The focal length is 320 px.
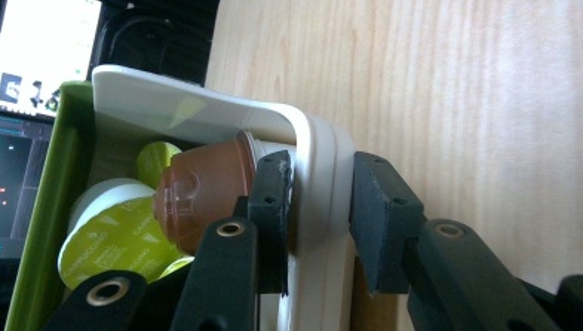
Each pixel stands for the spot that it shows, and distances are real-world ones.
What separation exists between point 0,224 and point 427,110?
5.338 ft

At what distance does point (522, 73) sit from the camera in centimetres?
10.6

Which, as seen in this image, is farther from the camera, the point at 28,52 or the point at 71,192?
the point at 28,52

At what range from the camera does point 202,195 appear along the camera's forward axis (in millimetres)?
106

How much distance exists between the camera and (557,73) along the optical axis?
98 mm

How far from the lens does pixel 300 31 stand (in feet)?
0.826

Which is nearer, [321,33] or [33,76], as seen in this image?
[321,33]

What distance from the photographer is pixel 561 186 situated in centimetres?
9.2

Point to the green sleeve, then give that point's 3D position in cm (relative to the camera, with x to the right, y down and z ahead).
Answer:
(36, 214), at (-9.3, 1.8, 11.6)

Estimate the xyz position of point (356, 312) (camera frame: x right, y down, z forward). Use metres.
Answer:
(0.030, 0.068, 0.147)

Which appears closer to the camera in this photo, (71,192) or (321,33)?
(71,192)

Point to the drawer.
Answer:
(199, 109)

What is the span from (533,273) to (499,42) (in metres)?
0.079

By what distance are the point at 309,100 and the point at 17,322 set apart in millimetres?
185

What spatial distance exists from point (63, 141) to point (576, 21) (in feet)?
0.586

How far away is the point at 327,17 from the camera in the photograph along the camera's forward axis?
0.724 feet

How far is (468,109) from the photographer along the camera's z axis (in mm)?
121

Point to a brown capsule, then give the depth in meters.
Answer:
[205, 184], 0.108 meters

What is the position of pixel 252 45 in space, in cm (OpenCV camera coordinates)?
(-4.1, -12.7, 34.1)

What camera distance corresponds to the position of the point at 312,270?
0.321 ft
